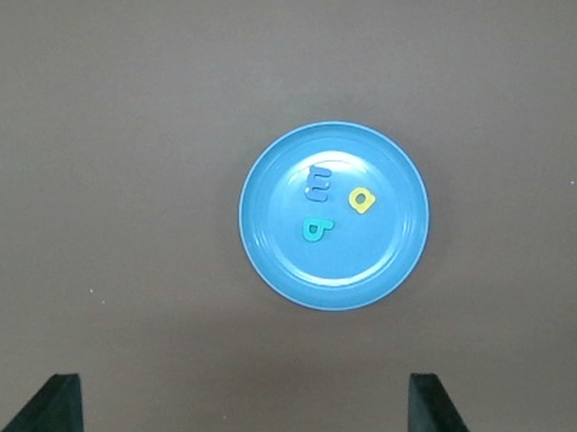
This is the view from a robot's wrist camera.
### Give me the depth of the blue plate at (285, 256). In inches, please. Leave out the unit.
23.7

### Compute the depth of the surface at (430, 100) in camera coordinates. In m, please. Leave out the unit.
0.596

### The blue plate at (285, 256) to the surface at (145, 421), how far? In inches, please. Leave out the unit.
9.6

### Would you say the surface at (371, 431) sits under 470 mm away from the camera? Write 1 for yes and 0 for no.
0

